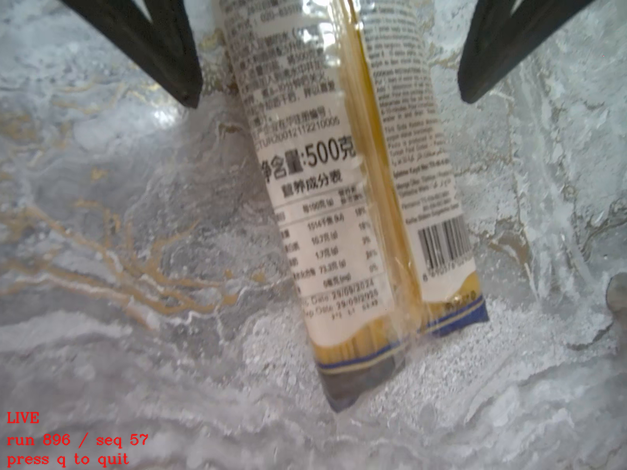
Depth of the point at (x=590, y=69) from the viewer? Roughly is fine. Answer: ~15 cm
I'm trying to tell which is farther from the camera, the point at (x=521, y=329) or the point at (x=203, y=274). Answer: the point at (x=521, y=329)
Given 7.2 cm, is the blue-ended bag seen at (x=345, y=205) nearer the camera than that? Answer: no
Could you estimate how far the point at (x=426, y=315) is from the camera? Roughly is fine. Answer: ~11 cm
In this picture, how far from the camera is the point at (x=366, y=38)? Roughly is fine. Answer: ~10 cm
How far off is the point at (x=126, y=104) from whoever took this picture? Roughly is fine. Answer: ~11 cm
